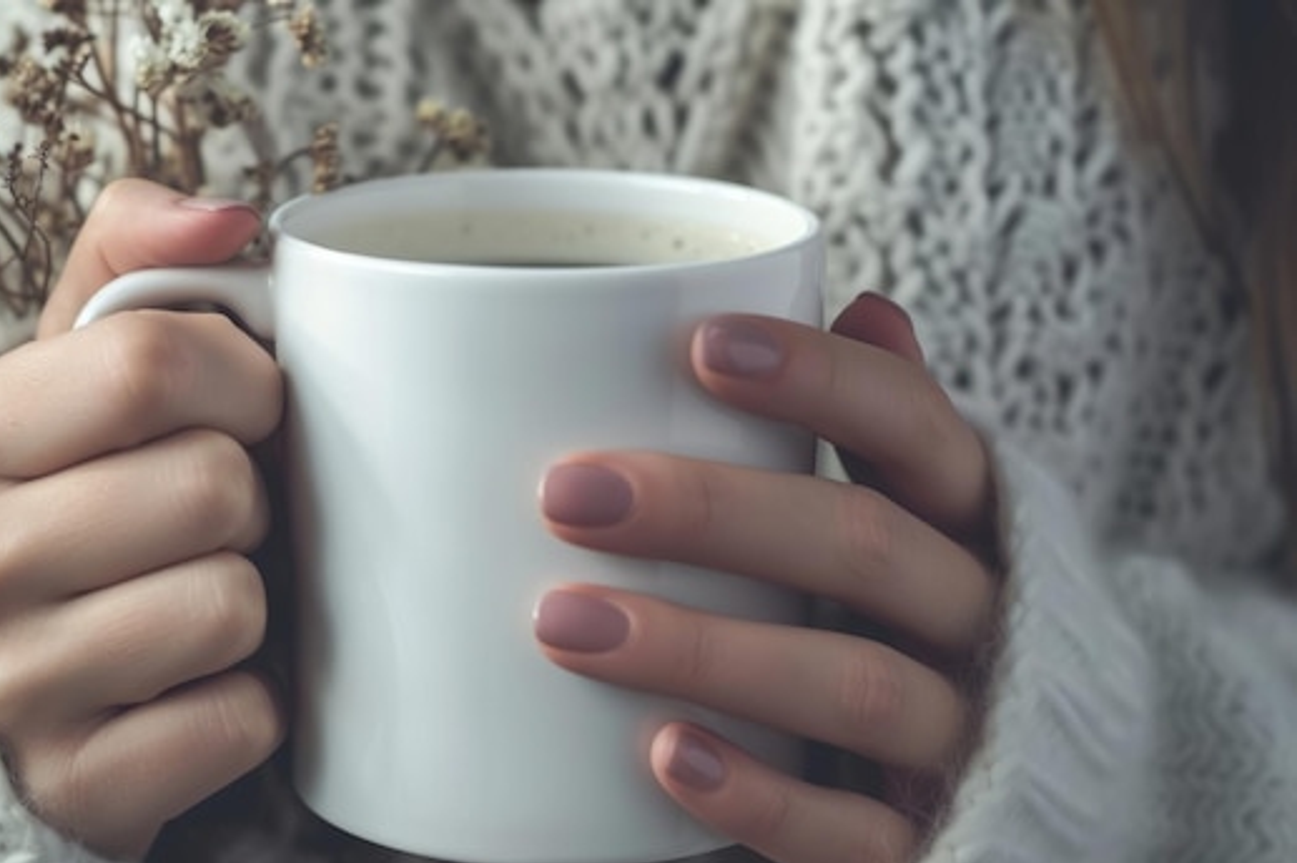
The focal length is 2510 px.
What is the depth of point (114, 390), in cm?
36.3
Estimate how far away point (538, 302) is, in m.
0.335
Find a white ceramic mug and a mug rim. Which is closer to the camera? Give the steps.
White ceramic mug: at (460, 467), depth ≈ 34.5 cm
Mug rim: at (550, 179), depth ≈ 39.8 cm
Compare the depths: 34.5 < 39.8
Closer to the camera: white ceramic mug
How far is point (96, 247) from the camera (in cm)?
38.7
